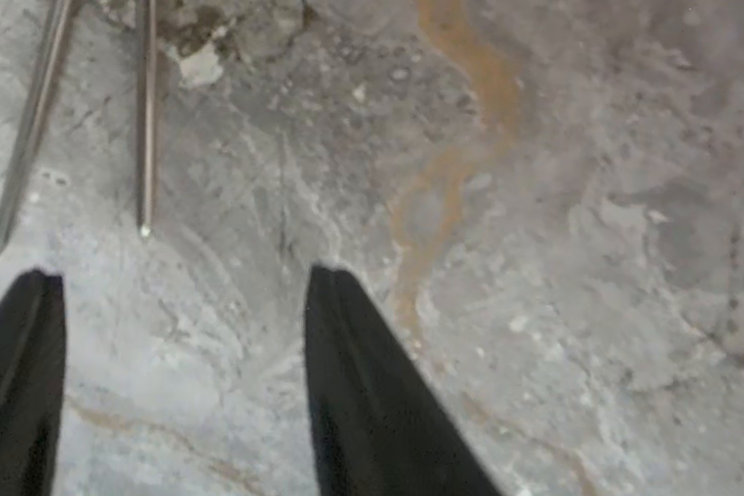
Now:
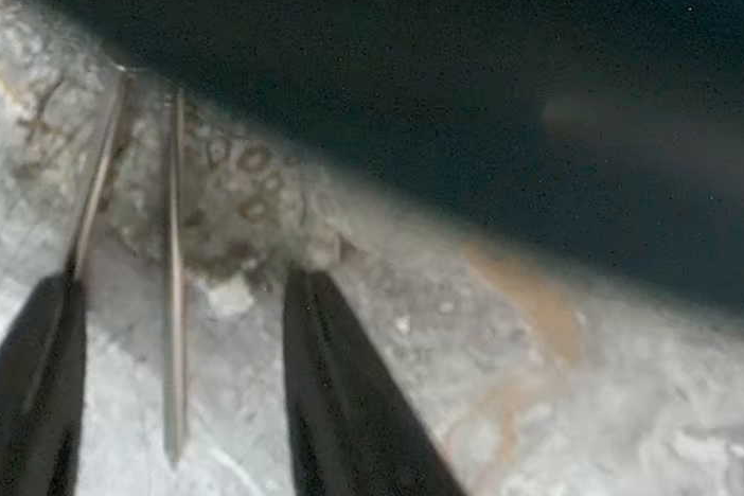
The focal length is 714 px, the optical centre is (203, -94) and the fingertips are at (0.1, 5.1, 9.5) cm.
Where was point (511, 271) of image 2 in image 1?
[458, 38]
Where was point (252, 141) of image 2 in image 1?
out of view
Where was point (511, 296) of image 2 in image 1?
[458, 62]
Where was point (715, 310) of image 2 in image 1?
[640, 79]
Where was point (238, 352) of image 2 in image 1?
[207, 124]
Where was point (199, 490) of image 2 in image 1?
[168, 269]
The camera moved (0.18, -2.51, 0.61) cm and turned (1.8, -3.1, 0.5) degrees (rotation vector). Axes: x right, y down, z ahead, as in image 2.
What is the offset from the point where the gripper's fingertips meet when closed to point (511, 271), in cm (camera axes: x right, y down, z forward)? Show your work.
Same point in image 1: (458, 38)
Lens distortion: small
Without the rotation = (458, 38) rotated by (-1.8, 3.1, -0.5) degrees = (506, 62)
Shift in y = 62 − 271 = -209 px
Pixels from centre = 62 − (-94) = 156 px
Depth = (focal length × move down − pixels from centre × move ahead) ÷ shift = (714 × (-2.51) − 156 × 0.61) ÷ (-209) = (-1792.14 − 95.16) ÷ (-209) = -1887.3 ÷ (-209) = 9.0 cm
Right of the camera ≈ 3.9 cm
Down from the camera ≈ 4.3 cm
From the fingertips = (right, down, depth) − fingertips = (3.9, 4.3, 9.0) − (0.1, 5.1, 9.5) = (3.8, -0.8, -0.5) cm
Between the fingers? maybe
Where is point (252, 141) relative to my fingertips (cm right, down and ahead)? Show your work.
Same point in image 1: out of view, so can't triangulate
Depth by eye ≈ 9.0 cm
Right of the camera ≈ 0.6 cm
Down from the camera ≈ 2.8 cm
From the fingertips = (right, down, depth) − fingertips = (0.6, 2.8, 9.0) − (0.1, 5.1, 9.5) = (0.5, -2.3, -0.5) cm
Between the fingers? no
